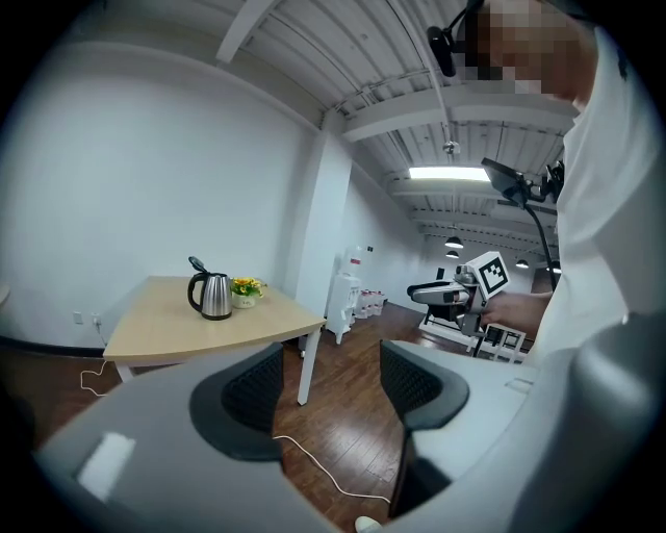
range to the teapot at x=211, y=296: 60.3 cm
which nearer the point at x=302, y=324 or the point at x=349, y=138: the point at x=302, y=324
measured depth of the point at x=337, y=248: 238.3 cm
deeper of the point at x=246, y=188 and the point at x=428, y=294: the point at x=246, y=188
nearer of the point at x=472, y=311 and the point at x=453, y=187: the point at x=472, y=311
